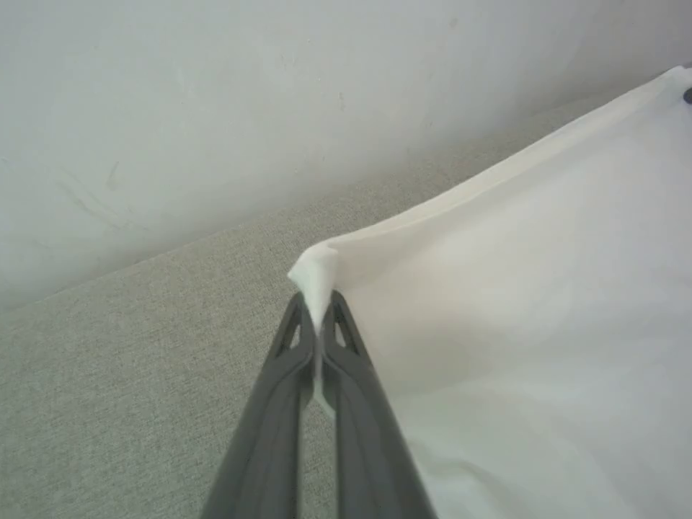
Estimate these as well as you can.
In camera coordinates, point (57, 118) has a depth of 25.2 cm.
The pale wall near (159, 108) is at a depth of 27.8 cm.
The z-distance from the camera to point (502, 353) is 19.5 cm.
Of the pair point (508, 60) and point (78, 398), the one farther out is point (508, 60).
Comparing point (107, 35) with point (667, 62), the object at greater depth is point (667, 62).
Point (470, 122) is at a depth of 43.5 cm.
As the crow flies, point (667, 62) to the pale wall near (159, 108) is 67.2 cm.
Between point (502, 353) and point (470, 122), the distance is 33.1 cm.
